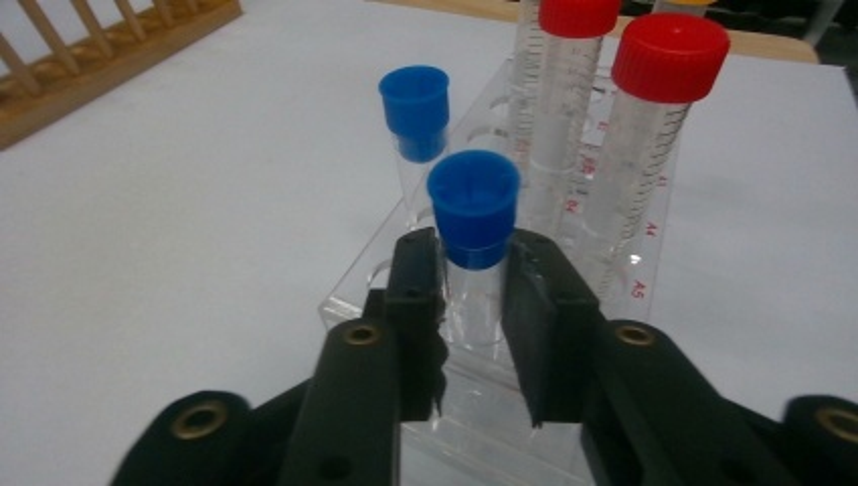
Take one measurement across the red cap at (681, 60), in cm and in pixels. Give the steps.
True span ~ 2.0 cm
Opposite edges: (620, 42), (717, 71)
Span in the image = sqrt((717 - 620)**2 + (71 - 42)**2) = 101 px
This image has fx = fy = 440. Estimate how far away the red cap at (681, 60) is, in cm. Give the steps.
Depth = focal length * true span / span in the image = 440 * 2.0 / 101 = 8.7 cm
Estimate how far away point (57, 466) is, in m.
0.162
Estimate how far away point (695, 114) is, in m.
0.289
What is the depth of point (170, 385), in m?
0.180
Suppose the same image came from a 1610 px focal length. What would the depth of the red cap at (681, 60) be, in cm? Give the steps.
Depth = focal length * true span / span in the image = 1610 * 2.0 / 101 = 31.9 cm
